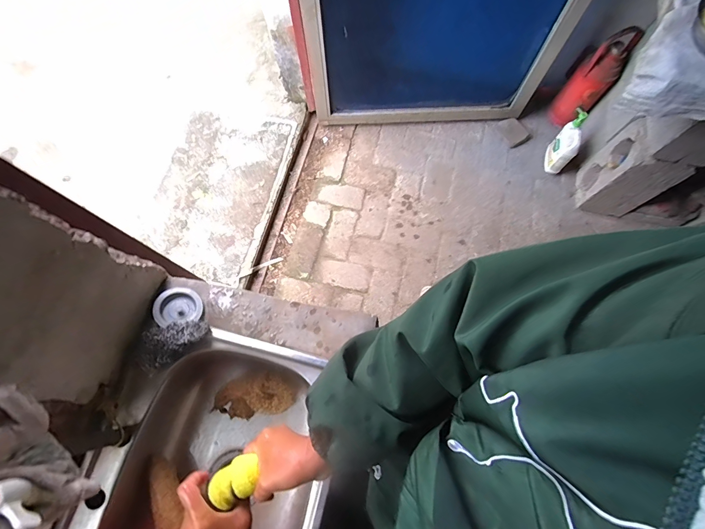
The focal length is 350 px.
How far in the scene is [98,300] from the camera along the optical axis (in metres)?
0.55

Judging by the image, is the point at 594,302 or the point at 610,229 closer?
the point at 594,302

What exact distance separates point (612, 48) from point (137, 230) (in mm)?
2024

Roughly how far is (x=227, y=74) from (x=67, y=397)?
167.5 centimetres

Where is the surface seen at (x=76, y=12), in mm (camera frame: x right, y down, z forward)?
(-1522, -1390, 1953)

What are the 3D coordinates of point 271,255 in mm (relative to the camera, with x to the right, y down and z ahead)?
(-335, -39, 1469)

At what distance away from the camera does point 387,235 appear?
149.9 cm

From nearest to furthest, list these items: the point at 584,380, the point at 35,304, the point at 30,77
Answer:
the point at 584,380
the point at 35,304
the point at 30,77

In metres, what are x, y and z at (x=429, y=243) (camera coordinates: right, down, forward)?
(0.327, -0.088, 1.496)

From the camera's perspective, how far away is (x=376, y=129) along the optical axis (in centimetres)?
166.2

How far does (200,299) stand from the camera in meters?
0.69

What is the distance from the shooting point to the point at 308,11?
1165mm

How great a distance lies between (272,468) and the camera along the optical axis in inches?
15.49

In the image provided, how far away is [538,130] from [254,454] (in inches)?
70.56

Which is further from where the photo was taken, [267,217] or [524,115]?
[524,115]

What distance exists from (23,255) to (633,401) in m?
0.58

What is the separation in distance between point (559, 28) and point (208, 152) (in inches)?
60.75

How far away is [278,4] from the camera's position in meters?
1.23

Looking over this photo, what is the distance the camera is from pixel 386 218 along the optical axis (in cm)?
152.2

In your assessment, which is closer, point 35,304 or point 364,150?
point 35,304

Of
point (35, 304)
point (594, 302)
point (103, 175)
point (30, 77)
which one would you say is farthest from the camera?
point (30, 77)

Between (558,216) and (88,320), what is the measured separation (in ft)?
5.28

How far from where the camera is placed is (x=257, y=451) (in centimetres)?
42.1
